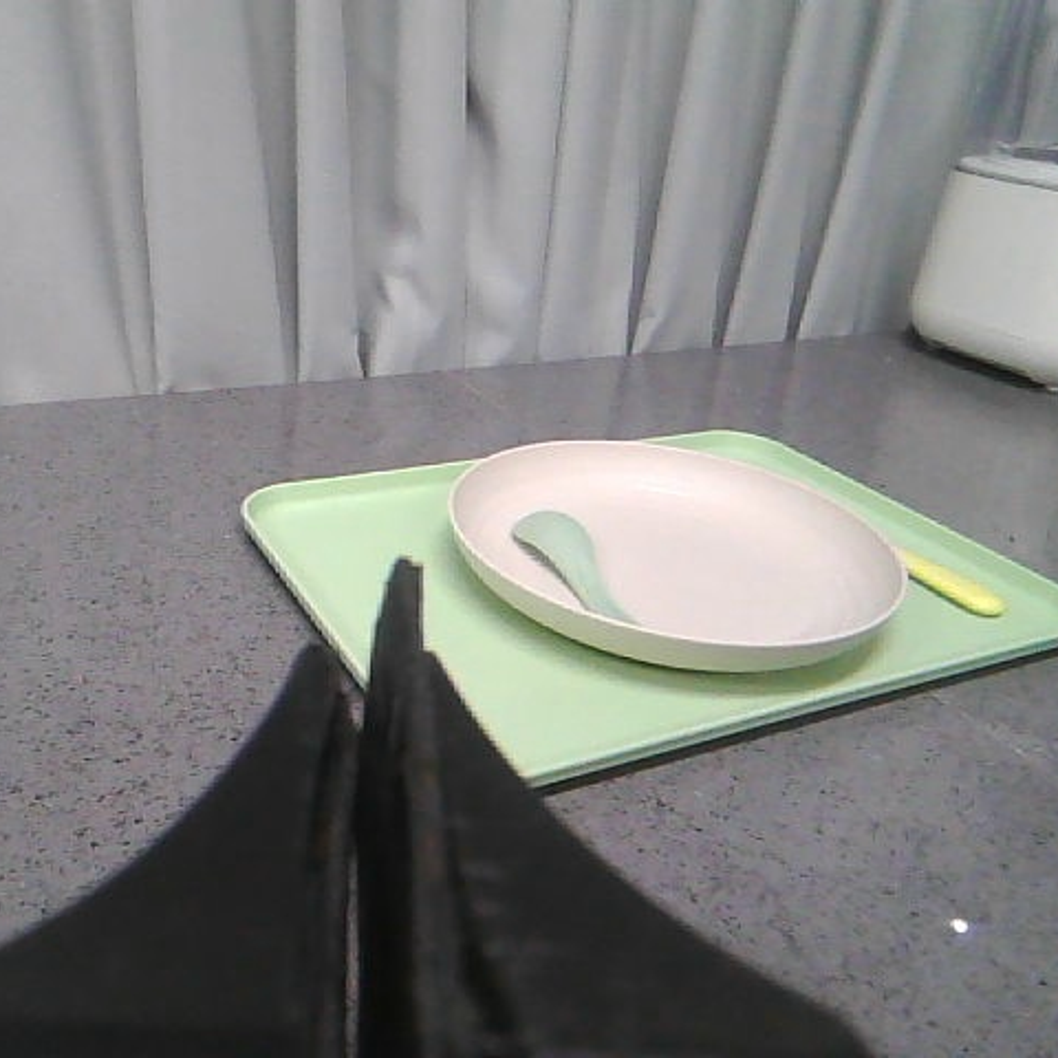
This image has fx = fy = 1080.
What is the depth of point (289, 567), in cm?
54.5
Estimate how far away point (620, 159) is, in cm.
87.3
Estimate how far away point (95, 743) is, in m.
0.42
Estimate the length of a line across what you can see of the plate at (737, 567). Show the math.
Physical size ≈ 21.4 cm
Opposite edges: (450, 520), (903, 595)
Apparent size = √((903 - 450)² + (595 - 520)²) = 459 px
